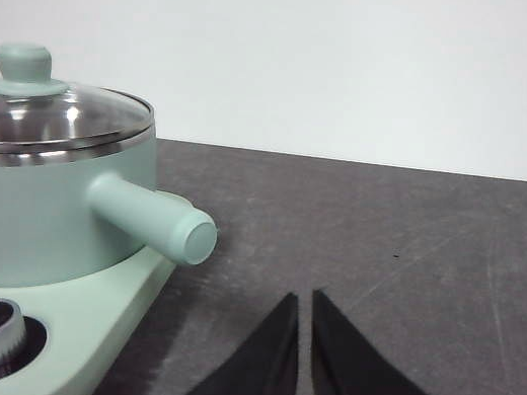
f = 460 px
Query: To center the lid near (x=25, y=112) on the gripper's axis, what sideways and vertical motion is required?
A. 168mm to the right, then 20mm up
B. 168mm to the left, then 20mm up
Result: B
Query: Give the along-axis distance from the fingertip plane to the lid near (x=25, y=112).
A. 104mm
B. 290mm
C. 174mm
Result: C
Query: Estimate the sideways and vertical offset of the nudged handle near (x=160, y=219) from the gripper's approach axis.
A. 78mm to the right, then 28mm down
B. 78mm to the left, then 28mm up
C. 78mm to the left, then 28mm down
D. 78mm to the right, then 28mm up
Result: C
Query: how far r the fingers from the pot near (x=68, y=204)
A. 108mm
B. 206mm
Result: B
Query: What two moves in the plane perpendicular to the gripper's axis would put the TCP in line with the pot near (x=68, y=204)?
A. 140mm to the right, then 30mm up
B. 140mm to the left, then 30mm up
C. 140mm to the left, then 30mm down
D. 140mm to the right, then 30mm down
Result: C
